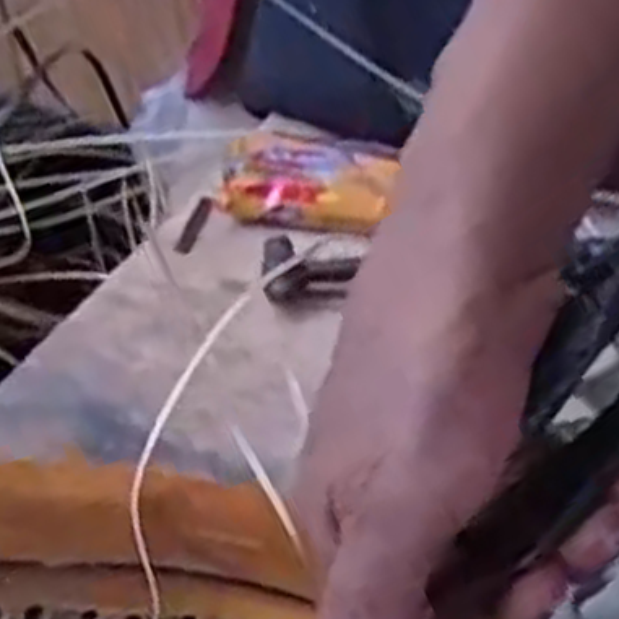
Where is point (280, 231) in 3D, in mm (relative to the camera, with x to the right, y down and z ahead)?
(-16, -42, 692)

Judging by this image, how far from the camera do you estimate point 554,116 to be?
0.31 m

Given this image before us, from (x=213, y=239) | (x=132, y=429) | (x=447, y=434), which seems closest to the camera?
(x=447, y=434)

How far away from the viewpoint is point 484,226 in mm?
289

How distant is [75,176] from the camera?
0.79m

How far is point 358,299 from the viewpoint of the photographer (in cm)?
29.7

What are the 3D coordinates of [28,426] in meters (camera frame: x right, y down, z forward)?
(-0.124, 0.052, 0.565)

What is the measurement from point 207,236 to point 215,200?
0.02 m

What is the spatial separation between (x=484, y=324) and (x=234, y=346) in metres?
0.35

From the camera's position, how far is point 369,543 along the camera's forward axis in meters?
0.28

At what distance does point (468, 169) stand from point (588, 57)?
54mm

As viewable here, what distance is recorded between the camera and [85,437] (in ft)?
1.85

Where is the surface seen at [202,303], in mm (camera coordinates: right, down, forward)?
(-54, -3, 647)

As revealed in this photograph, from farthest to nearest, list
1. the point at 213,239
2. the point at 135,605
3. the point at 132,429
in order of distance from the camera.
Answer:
the point at 213,239, the point at 132,429, the point at 135,605

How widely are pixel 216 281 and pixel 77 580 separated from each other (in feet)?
1.07

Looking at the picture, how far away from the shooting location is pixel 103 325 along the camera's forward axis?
2.063 feet

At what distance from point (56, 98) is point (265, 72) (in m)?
0.18

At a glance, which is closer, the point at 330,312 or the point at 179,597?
the point at 179,597

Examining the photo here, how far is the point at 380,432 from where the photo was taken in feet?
0.93

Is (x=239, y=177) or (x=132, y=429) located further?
(x=239, y=177)

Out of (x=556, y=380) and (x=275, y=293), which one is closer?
(x=556, y=380)

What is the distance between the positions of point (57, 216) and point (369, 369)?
0.53m

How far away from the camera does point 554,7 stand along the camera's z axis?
31.1cm
